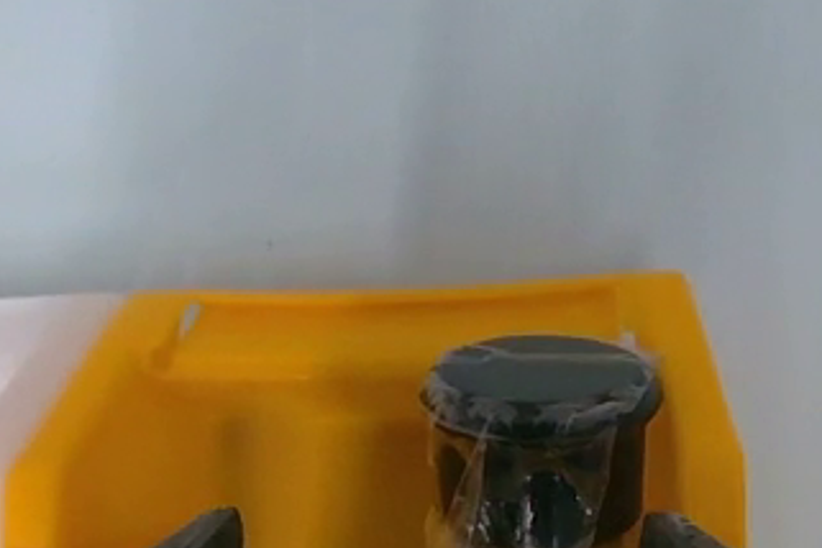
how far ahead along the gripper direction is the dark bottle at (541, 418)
1.3 centimetres
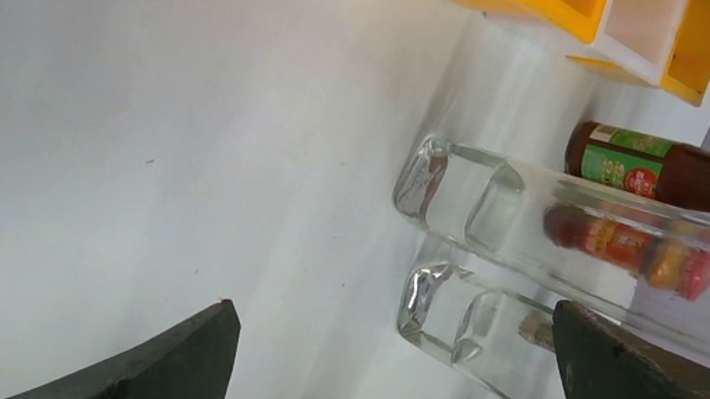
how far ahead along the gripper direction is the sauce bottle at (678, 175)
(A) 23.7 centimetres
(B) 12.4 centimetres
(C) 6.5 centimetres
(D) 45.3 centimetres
(A) 23.7 centimetres
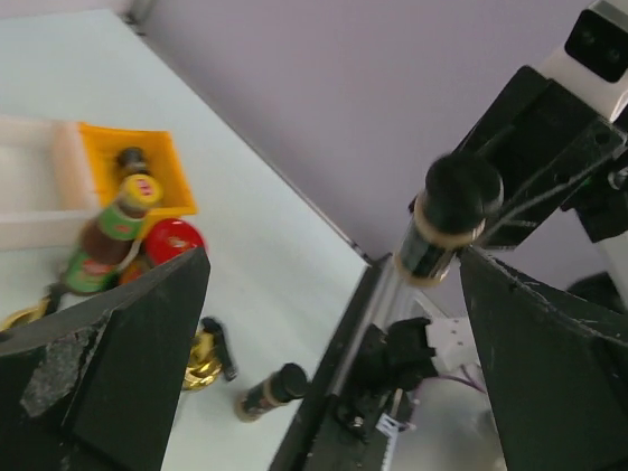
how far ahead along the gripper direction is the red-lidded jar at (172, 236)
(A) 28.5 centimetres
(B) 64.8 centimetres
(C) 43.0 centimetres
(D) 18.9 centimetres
(D) 18.9 centimetres
